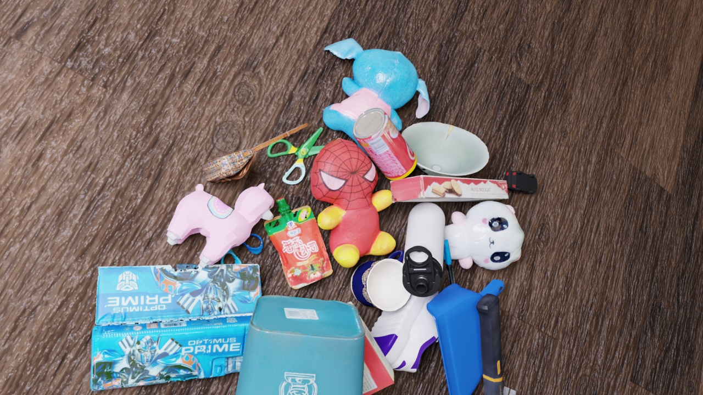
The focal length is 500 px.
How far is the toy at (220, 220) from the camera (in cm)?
78.2
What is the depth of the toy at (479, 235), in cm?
98.5
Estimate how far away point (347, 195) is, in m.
0.820
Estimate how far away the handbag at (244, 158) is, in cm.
82.1
